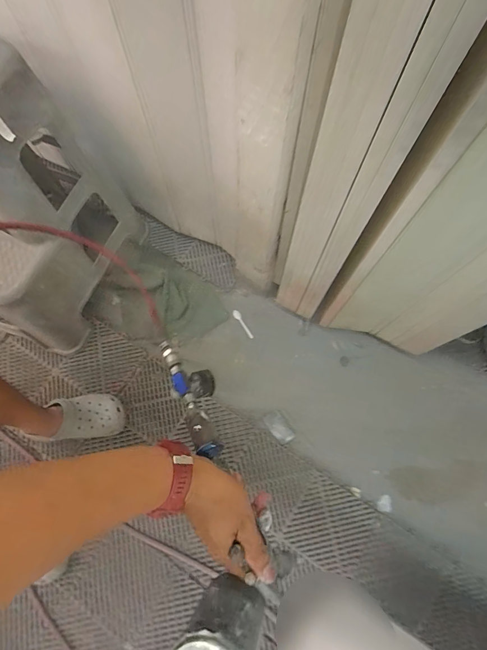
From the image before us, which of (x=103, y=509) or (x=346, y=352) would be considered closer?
(x=103, y=509)

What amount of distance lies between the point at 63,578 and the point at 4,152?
1.01 m

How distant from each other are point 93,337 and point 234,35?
0.87 meters

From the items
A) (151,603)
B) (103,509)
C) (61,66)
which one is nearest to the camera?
(103,509)

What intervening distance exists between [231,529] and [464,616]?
2.872ft

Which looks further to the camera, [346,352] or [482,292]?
[346,352]

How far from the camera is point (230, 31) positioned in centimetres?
47.5

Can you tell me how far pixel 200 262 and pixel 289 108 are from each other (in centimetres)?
68.3

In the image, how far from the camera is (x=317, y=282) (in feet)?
2.65

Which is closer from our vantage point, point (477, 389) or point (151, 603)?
point (151, 603)

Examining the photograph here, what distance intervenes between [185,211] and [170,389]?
0.53 m

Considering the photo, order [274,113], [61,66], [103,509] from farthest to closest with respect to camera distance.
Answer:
[61,66] → [274,113] → [103,509]

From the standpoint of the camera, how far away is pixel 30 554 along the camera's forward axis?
250 millimetres

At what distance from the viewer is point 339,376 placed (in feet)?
3.45

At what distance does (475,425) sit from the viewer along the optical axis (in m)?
1.00

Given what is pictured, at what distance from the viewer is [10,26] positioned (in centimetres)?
68.5

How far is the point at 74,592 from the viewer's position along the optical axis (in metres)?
0.86

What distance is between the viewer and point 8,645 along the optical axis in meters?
0.84

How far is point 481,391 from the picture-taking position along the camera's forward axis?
1.03 m

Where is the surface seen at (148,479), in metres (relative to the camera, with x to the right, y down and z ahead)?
(-0.092, 0.150, 0.330)

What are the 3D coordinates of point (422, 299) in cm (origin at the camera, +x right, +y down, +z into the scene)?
(39.2, -5.6, 74.3)

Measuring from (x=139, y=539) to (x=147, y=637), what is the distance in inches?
8.51

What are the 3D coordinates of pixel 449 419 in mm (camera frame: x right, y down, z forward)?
(612, 279, 1010)
